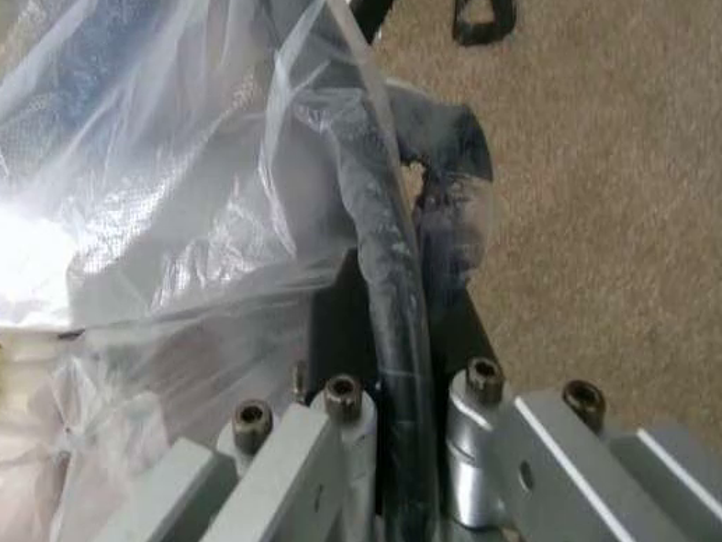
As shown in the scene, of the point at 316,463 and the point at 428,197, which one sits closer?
the point at 316,463

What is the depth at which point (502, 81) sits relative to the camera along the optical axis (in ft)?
1.393

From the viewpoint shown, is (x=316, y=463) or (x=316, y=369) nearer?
(x=316, y=463)

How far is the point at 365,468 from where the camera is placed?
0.088m

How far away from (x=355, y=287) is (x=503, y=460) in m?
0.045

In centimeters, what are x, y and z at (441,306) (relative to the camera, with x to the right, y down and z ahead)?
(1.9, 0.6, 11.1)

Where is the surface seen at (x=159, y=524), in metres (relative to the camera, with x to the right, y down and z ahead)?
(-0.029, 0.027, 0.063)

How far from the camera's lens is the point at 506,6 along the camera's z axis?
1.386ft

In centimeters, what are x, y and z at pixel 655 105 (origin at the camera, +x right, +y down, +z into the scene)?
(22.1, -9.4, 35.6)

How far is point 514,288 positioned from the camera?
0.417 meters

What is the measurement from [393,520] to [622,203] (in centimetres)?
34.5

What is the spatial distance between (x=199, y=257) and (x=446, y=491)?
3.36 inches

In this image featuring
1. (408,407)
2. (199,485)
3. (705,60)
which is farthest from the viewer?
(705,60)

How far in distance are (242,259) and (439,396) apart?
0.217ft

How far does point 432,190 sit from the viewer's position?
118 millimetres

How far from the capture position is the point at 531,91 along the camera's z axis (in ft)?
1.345

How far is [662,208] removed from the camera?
353 millimetres

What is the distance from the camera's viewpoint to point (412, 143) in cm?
11.8

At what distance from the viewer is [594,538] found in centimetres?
6.5

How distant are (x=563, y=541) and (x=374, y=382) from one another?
40 millimetres

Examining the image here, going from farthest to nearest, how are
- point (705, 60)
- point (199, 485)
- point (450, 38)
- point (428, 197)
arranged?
point (450, 38)
point (705, 60)
point (428, 197)
point (199, 485)

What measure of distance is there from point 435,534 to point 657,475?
43 mm

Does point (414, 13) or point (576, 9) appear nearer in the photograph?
point (576, 9)
